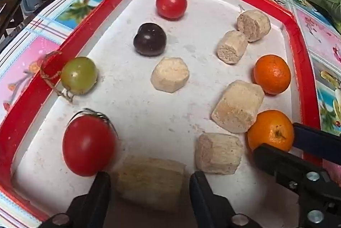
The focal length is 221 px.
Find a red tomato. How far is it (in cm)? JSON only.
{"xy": [88, 144], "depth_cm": 11.0}
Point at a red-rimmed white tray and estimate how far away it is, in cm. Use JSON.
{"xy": [301, 52], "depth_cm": 18.6}
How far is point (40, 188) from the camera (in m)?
0.12
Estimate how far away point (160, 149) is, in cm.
14.1
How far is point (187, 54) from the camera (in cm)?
18.5
